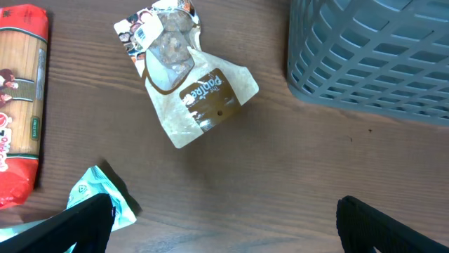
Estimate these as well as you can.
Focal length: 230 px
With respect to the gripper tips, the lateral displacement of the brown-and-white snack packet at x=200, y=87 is 3.6 centimeters left.
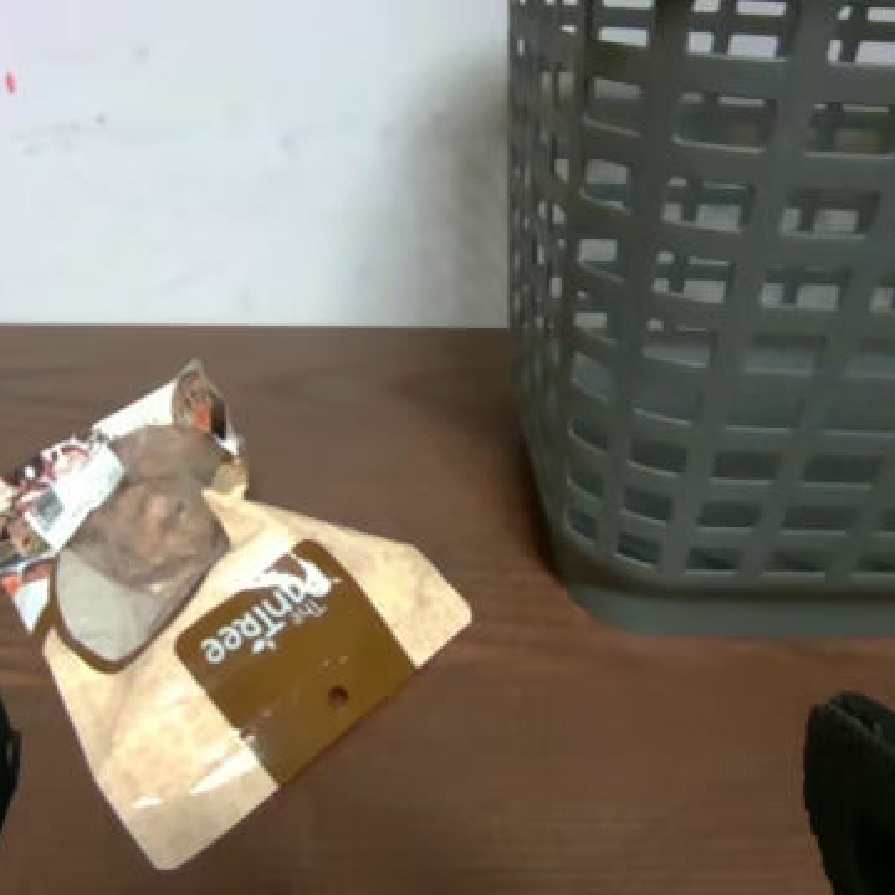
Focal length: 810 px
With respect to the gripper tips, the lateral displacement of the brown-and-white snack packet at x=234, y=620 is 6.6 centimeters left.
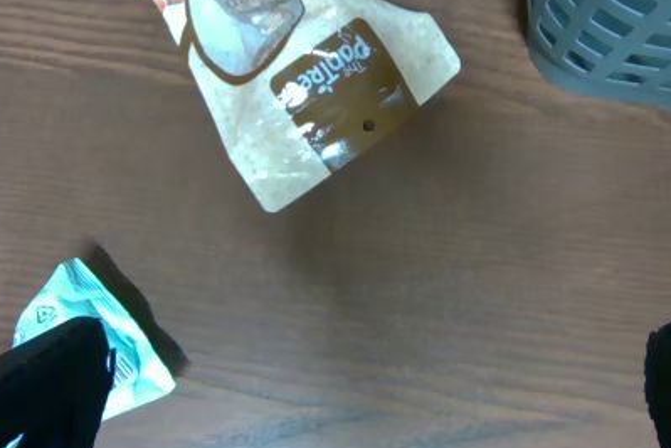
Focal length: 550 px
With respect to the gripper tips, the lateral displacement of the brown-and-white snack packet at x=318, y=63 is 3.6 centimeters left.
